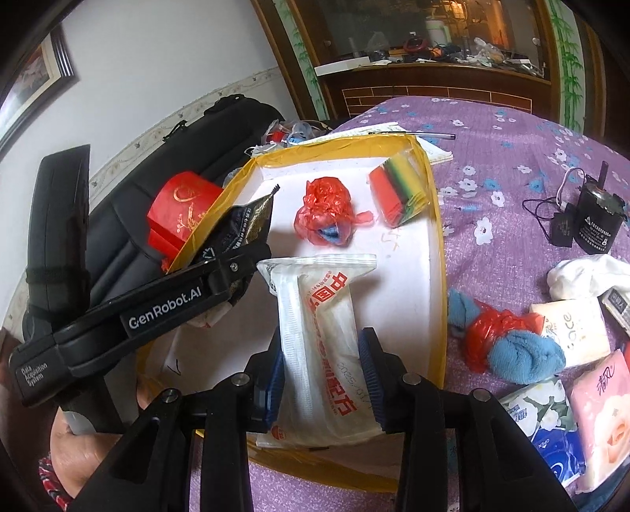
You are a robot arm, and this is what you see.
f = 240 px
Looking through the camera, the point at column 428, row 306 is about 0.15 metres away.
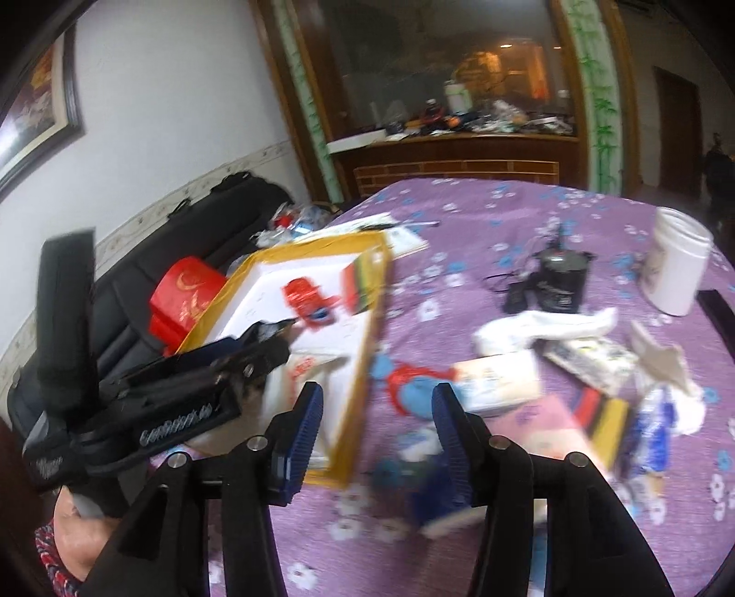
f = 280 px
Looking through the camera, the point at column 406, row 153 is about 1.13 metres away.
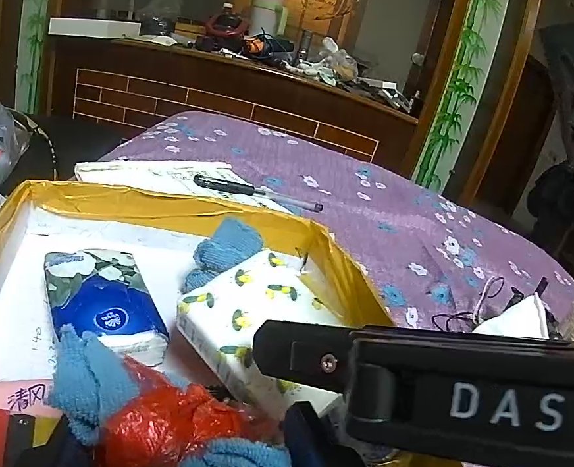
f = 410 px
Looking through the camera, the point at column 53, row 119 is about 1.09 metres away.
